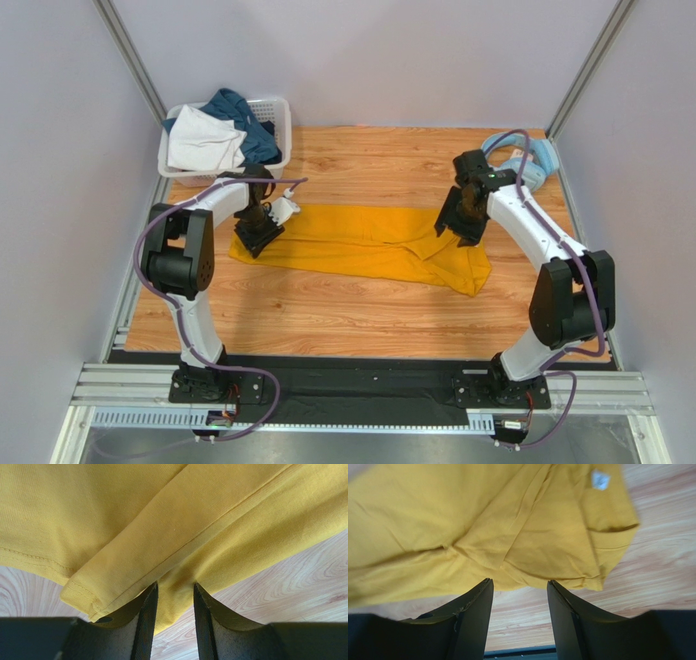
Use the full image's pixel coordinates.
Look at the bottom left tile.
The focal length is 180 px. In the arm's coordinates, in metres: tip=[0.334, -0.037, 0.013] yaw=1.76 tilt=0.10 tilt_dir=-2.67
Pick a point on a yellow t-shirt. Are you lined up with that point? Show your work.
Yellow t-shirt: pixel (163, 525)
Where the gripper would land: (175, 586)
Error right in the image ≈ -0.007 m
Error up in the image ≈ 0.060 m
Image right, in the arm's axes = (cos(yaw), sin(yaw)) = (cos(1.76), sin(1.76)) = (-0.188, 0.982)
Image up, in the arm's axes = (-sin(yaw), cos(yaw)) = (-0.982, -0.188)
Move = error right · image right + error up · image up = -0.007 · (-0.188, 0.982) + 0.060 · (-0.982, -0.188) = (-0.058, -0.018) m
New position = tip + move = (0.334, -0.037) + (-0.058, -0.018) = (0.276, -0.055) m
Length of the move = √((-0.058)² + (-0.018)²) = 0.061 m
Lined up (within 0.02 m)? 0.061 ≥ 0.02, so no
